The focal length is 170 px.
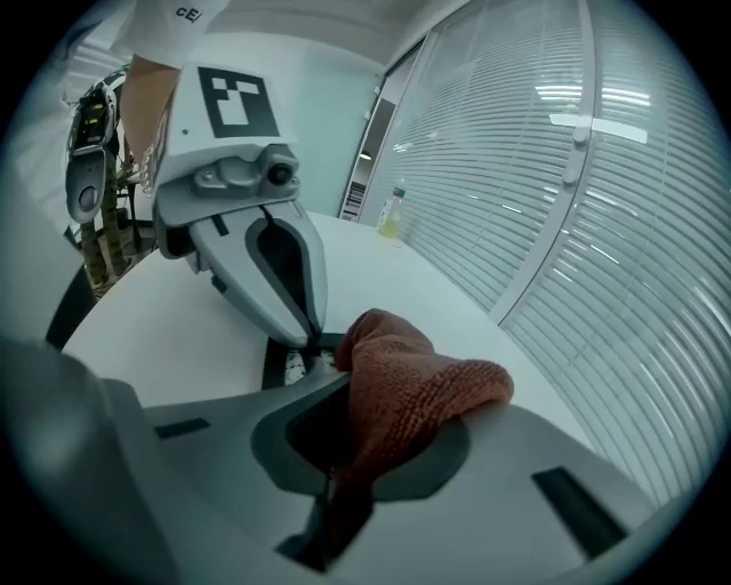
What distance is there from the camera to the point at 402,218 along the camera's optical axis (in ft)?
2.45

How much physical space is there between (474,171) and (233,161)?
598mm

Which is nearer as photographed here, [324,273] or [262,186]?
[262,186]

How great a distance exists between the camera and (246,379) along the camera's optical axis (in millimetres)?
106

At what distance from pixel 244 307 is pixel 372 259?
307 mm

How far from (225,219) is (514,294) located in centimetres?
44.9

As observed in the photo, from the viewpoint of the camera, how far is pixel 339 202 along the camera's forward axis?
1.90 meters

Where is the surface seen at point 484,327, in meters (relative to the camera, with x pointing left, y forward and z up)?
(-0.230, 0.294, -0.072)

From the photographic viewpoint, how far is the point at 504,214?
34.3 centimetres

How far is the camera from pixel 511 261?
329 millimetres

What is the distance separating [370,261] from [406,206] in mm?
505

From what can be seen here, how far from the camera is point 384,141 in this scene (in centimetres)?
91.6

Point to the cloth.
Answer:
[417, 383]

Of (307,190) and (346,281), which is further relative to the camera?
(307,190)

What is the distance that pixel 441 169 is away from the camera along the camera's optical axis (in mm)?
534

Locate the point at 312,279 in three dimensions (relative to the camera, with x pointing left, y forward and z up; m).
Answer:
(0.043, 0.133, 0.009)

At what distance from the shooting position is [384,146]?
916 millimetres

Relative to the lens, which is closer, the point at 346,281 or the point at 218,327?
the point at 218,327
